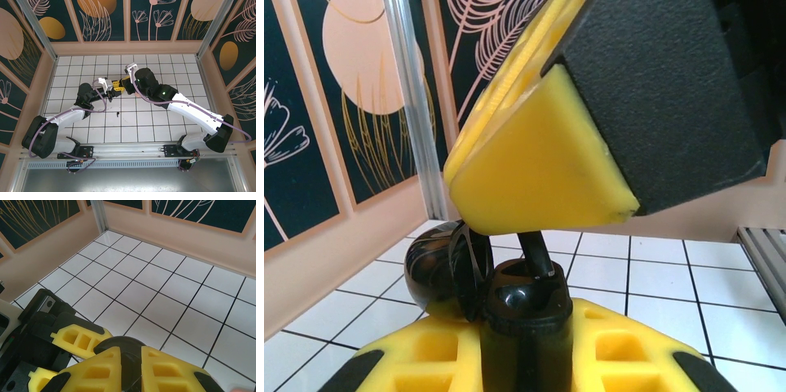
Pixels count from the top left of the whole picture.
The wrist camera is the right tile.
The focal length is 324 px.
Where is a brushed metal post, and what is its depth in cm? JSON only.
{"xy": [415, 98], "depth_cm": 78.3}
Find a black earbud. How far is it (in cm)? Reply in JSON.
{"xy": [537, 247], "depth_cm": 8.1}
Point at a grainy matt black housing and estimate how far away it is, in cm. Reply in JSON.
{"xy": [672, 98], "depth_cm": 5.9}
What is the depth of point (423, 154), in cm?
83.2
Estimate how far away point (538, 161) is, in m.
0.063
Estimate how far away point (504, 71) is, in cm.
9.5
